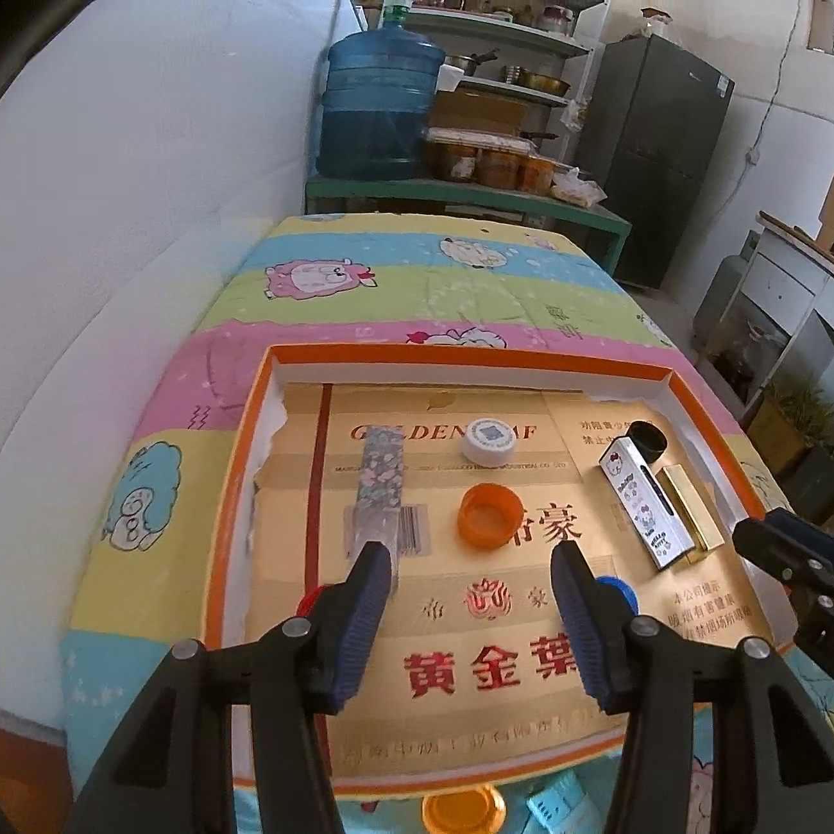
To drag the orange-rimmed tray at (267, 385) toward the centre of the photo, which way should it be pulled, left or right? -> right
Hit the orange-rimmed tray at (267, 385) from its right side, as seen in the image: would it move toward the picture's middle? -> no
